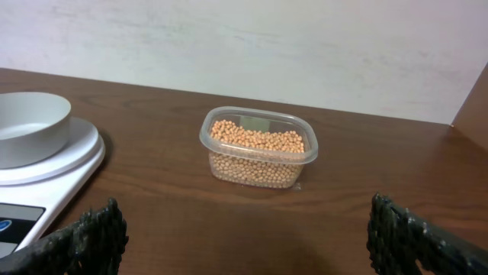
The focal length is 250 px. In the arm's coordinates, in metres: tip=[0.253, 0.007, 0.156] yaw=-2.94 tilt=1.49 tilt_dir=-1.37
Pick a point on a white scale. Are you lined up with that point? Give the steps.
White scale: at (41, 184)
Going straight down, the gripper lands: below the picture
Offset right in the picture ~ -0.218 m
Offset up in the picture ~ 0.149 m
Picture right, in the arm's axes = (cos(yaw), sin(yaw)) = (cos(-2.94), sin(-2.94)) = (-0.980, -0.200)
Picture up, in the arm's axes = (-sin(yaw), cos(yaw)) = (0.200, -0.980)
Move = offset right * picture right + offset up * picture up = -0.218 * (-0.980, -0.200) + 0.149 * (0.200, -0.980) = (0.243, -0.102) m
Target = tip + move = (0.253, 0.007) + (0.243, -0.102) = (0.496, -0.095) m
Distance to move = sqrt(0.243**2 + (-0.102)**2) = 0.264 m
Lined up (within 0.02 m)? 0.264 >= 0.02, so no
